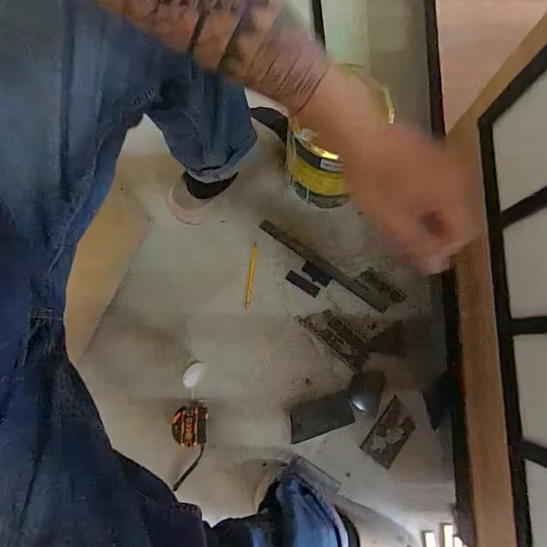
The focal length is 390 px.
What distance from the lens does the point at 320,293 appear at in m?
0.757

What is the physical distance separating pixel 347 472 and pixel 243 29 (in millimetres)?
684

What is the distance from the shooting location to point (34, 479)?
30.7 centimetres

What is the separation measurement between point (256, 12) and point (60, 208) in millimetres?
276

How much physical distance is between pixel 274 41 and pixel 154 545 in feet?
1.227

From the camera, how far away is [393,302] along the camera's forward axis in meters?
0.757

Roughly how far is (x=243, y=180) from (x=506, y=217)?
454 mm

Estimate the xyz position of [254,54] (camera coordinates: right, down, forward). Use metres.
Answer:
(-0.014, -0.154, 0.278)

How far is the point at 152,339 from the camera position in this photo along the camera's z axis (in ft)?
2.485

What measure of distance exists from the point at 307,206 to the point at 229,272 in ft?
0.660

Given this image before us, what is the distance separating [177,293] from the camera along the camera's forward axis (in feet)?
2.522

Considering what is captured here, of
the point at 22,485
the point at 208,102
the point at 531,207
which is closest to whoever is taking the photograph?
the point at 22,485

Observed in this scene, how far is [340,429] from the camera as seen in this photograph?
70.5 cm

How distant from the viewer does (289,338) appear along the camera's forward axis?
0.743 m

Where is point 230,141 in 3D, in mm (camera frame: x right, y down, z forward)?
(-65, -199, 595)

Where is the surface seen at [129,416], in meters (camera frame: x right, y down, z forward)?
(-0.264, 0.263, 0.718)

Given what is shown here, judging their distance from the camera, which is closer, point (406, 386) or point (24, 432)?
point (24, 432)

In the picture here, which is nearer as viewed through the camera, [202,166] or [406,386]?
[202,166]

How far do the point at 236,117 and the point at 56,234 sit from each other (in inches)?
11.55

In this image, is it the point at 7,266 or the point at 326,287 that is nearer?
the point at 7,266

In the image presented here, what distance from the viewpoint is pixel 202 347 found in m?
0.753

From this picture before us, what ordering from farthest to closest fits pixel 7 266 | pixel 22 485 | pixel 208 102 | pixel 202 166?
pixel 202 166, pixel 208 102, pixel 7 266, pixel 22 485

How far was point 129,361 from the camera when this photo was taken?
750mm
